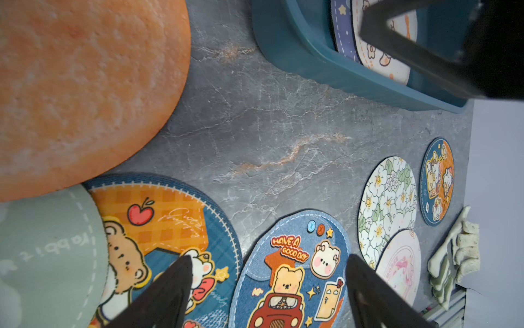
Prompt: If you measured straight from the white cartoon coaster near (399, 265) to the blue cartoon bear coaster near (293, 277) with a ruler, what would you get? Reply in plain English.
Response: Straight-line distance, the white cartoon coaster near (399, 265) to the blue cartoon bear coaster near (293, 277): 24.2cm.

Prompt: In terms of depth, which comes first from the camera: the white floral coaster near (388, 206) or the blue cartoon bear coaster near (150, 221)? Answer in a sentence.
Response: Looking at the white floral coaster near (388, 206) and the blue cartoon bear coaster near (150, 221), the camera sits closer to the blue cartoon bear coaster.

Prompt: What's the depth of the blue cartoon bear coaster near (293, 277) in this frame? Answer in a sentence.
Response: Relative to the camera, the blue cartoon bear coaster near (293, 277) sits at a depth of 21.6cm.

